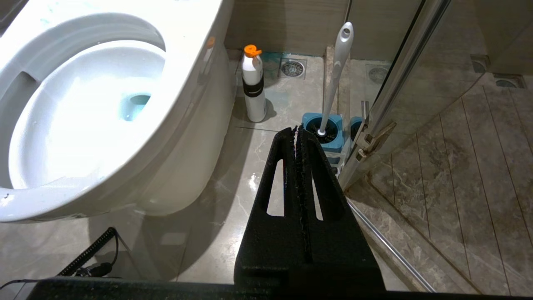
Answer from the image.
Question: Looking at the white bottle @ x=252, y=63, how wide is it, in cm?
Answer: 5.6

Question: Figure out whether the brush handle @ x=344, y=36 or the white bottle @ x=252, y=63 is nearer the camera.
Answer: brush handle

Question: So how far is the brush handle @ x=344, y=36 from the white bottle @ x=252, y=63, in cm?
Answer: 30.1

